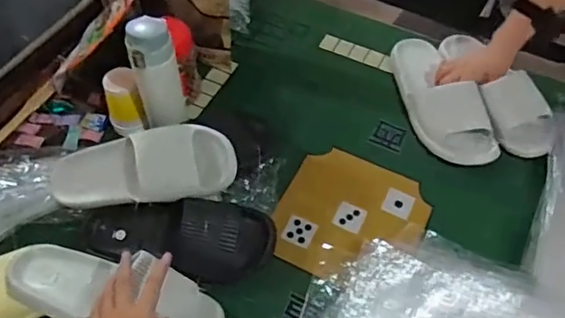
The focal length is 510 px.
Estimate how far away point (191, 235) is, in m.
0.675
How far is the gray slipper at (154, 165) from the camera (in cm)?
74.7
